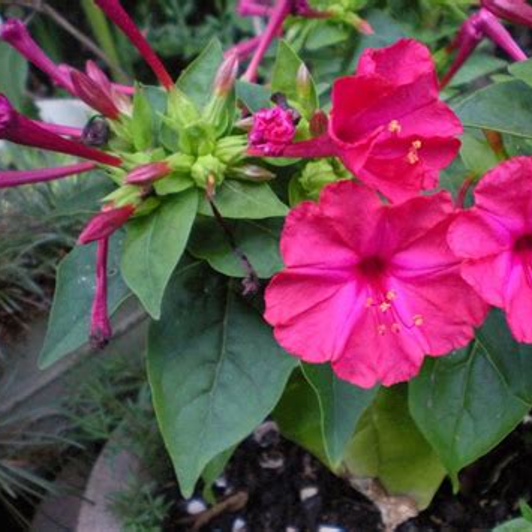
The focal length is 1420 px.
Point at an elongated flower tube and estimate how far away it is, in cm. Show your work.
Pixel: (101, 300)
Edge pixels: (99, 348), (102, 239)
Size in the image = √((102 − 99)² + (348 − 239)²) = 109 px
Real size ≈ 2.2 cm
Distance = focal length × real size ÷ size in the image = 1420 × 2.2 ÷ 109 = 28.7 cm
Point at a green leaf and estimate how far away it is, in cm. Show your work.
Pixel: (210, 370)
Edge pixels: (189, 493), (213, 274)
Size in the image = √((213 − 189)² + (493 − 274)²) = 220 px
Real size ≈ 4.6 cm
Distance = focal length × real size ÷ size in the image = 1420 × 4.6 ÷ 220 = 29.7 cm
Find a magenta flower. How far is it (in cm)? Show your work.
Pixel: (370, 285)
Edge pixels: (282, 254), (480, 322)
Size in the image = √((480 − 282)² + (322 − 254)²) = 209 px
Real size ≈ 4.0 cm
Distance = focal length × real size ÷ size in the image = 1420 × 4.0 ÷ 209 = 27.2 cm
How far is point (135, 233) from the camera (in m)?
0.28
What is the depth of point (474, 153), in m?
0.30
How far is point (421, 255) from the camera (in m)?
0.27
